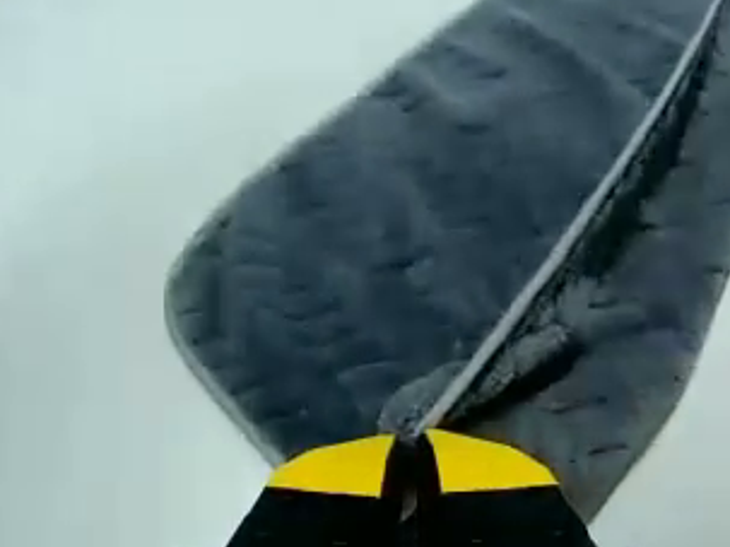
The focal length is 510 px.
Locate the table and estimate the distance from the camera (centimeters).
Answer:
(107,92), 37.0 centimeters

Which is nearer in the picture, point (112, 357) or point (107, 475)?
point (107, 475)

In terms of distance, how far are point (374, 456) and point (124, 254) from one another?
0.233 m

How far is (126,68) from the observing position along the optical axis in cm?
38.2

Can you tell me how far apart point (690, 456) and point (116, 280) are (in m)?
0.303

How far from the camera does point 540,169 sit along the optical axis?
0.250 meters

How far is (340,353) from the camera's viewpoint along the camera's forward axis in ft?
0.724

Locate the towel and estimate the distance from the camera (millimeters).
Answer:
(468,189), 252 millimeters

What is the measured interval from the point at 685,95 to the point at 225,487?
0.329m

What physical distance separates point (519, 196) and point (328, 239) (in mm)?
97

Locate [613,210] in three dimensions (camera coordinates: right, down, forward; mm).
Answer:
(120, -28, 225)

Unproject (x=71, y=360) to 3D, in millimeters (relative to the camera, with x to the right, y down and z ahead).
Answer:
(-165, 53, 251)

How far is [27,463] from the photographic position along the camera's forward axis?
0.224m

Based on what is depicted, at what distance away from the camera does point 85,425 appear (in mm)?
231

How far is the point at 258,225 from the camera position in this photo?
0.262 m

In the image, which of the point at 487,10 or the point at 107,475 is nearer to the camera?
the point at 107,475

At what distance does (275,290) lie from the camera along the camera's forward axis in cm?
24.1

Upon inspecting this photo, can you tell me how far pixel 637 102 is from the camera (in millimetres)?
263

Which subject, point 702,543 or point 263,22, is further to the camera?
point 263,22
